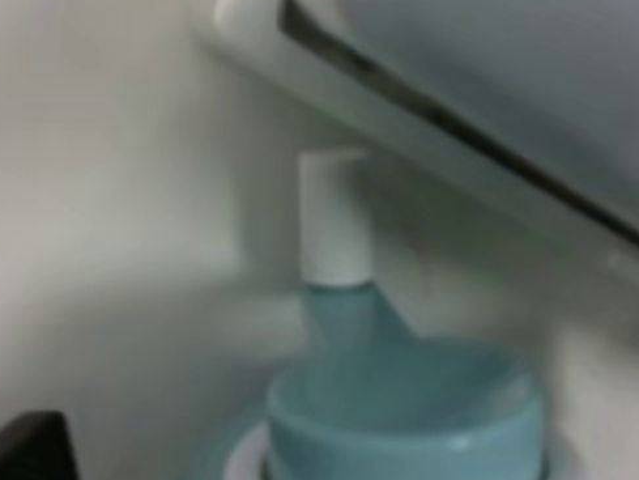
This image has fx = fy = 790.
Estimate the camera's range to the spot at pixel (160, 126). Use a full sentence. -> From the look of it, the spot at pixel (160, 126) is 13.3 cm from the camera.
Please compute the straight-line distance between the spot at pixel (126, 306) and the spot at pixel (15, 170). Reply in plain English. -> Straight-line distance, the spot at pixel (126, 306) to the spot at pixel (15, 170): 2.8 cm.
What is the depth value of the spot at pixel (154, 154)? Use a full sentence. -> From the look of it, the spot at pixel (154, 154) is 13.3 cm from the camera.
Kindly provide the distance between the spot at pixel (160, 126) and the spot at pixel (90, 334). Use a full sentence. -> The real-world distance between the spot at pixel (160, 126) and the spot at pixel (90, 334) is approximately 3.7 cm.
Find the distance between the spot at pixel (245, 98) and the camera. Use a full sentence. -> Measured from the camera, the spot at pixel (245, 98) is 13.3 cm away.
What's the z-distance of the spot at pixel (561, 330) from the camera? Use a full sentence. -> The depth of the spot at pixel (561, 330) is 14.6 cm.
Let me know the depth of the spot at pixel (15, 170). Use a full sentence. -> Relative to the camera, the spot at pixel (15, 170) sits at a depth of 13.1 cm.
